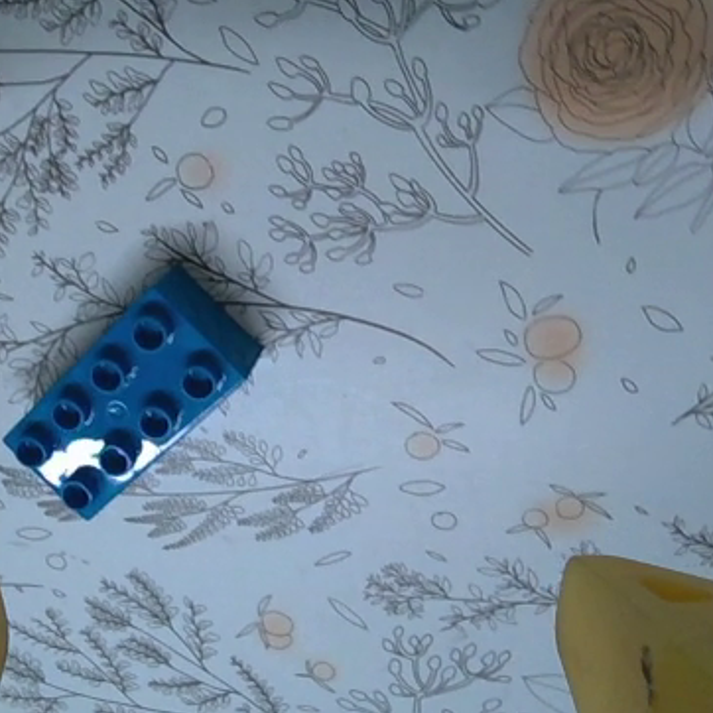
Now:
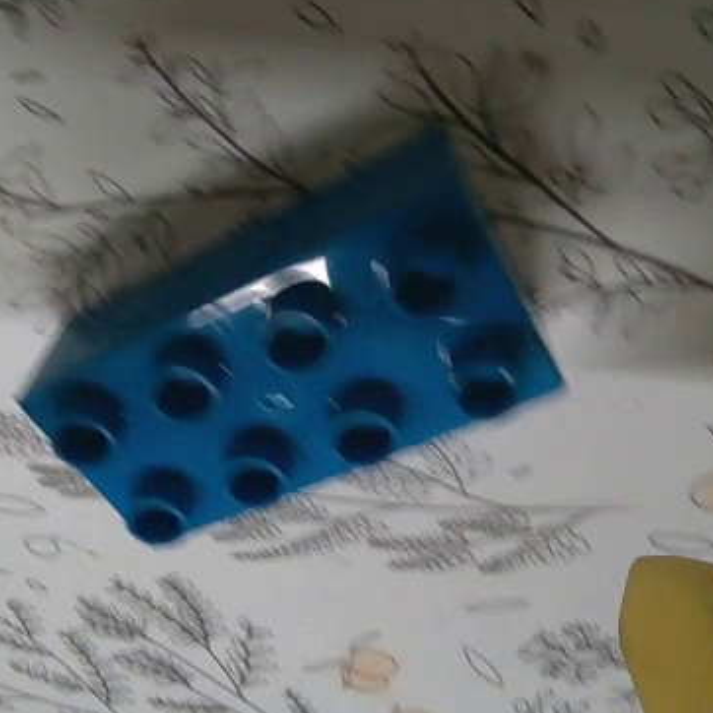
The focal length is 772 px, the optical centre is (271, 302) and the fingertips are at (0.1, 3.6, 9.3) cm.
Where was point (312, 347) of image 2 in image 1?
[116, 377]
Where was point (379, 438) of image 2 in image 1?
[162, 422]
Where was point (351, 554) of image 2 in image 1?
[230, 533]
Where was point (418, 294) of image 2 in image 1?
[152, 341]
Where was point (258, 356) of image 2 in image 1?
[94, 387]
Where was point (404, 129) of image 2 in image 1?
[161, 269]
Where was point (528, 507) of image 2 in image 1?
[319, 479]
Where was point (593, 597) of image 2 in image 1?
[388, 541]
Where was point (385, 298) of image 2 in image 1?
[135, 345]
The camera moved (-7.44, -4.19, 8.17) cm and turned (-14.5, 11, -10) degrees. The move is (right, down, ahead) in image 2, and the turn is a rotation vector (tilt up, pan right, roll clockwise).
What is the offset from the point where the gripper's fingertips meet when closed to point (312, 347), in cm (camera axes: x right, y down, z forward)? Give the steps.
Same point in image 1: (116, 377)
Lens distortion: small
Corrected for the turn = (116, 377) rotated by (14.5, -11, 10) degrees = (-43, 135)
Parallax in x = -43 - 312 = -355 px
Pixels from centre = -43 - 271 = -314 px
Depth = (focal length * move right - pixels from centre * move ahead) / parallax = (772 * (-7.44) - (-314) * 8.17) / (-355) = (-5743.68 - (-2565.38)) / (-355) = -3178.3 / (-355) = 9.0 cm
Right of the camera = (x - centre x) * depth / focal length = (312 - 271) * 9.0 / 772 = 0.5 cm
Down from the camera = (y - centre y) * depth / focal length = (347 - 302) * 9.0 / 772 = 0.5 cm
Offset = (right, down, depth) - fingertips = (0.5, 0.5, 9.0) - (0.1, 3.6, 9.3) = (0.4, -3.1, -0.3) cm
If I closed now, would that point be between the fingertips? no
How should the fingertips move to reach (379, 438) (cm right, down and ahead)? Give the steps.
Same point in image 1: (162, 422)
Lens distortion: small
Corrected for the turn = (162, 422) rotated by (14.5, -11, 10) degrees = (2, 192)
Parallax in x = 2 - 379 = -377 px
Pixels from centre = 2 - 271 = -269 px
Depth = (focal length * move right - pixels from centre * move ahead) / parallax = (772 * (-7.44) - (-269) * 8.17) / (-377) = (-5743.68 - (-2197.73)) / (-377) = -3545.95 / (-377) = 9.4 cm
Right of the camera = (x - centre x) * depth / focal length = (379 - 271) * 9.4 / 772 = 1.3 cm
Down from the camera = (y - centre y) * depth / focal length = (438 - 302) * 9.4 / 772 = 1.7 cm
Offset = (right, down, depth) - fingertips = (1.3, 1.7, 9.4) - (0.1, 3.6, 9.3) = (1.2, -1.9, 0.1) cm
If I closed now, would that point be between the fingertips? maybe
